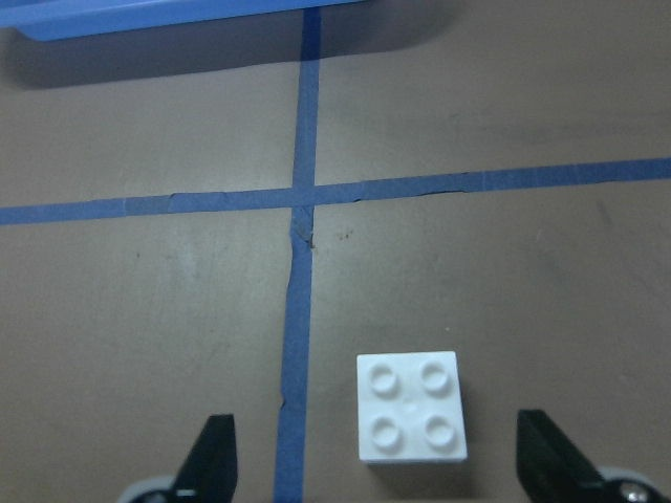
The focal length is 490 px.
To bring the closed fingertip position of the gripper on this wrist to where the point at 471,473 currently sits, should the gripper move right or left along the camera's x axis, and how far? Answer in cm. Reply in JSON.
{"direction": "right", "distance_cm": 3.1}

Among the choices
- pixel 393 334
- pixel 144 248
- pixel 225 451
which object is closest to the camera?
pixel 225 451

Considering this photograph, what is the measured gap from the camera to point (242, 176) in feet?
0.737

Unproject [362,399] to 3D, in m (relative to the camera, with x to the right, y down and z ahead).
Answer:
(0.008, 0.046, 0.152)

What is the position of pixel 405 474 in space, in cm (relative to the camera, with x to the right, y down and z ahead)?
(2.2, 7.3, 16.0)

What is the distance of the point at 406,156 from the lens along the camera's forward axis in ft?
0.707

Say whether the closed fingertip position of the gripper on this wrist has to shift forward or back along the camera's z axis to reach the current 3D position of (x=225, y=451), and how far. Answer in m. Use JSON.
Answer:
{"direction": "back", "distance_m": 0.025}

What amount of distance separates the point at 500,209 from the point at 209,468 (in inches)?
5.65

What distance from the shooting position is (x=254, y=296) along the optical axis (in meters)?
0.197

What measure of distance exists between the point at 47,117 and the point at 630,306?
290 mm

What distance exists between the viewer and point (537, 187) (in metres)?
0.199

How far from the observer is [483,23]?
0.244 meters

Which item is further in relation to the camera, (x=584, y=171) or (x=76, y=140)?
(x=76, y=140)

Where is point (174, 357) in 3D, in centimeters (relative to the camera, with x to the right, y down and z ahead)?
(-6.4, 4.1, 19.0)

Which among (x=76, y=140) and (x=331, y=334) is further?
(x=76, y=140)

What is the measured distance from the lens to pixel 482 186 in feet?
0.667

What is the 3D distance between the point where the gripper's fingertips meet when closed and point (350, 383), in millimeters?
20

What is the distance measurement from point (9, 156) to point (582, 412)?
0.287m

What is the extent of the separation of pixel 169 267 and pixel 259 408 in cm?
7.4

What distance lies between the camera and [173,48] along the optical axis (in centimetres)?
27.0

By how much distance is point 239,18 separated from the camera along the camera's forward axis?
273 mm

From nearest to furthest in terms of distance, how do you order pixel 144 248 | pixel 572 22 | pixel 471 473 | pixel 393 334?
pixel 471 473
pixel 393 334
pixel 144 248
pixel 572 22

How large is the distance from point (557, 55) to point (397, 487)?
20.1 centimetres

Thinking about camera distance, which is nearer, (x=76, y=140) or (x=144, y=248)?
(x=144, y=248)

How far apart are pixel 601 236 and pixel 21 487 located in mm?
235

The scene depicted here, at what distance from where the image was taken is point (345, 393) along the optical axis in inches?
6.86

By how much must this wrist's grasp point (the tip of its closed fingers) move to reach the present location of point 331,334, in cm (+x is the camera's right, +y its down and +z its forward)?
(-1.4, -2.6, 2.4)
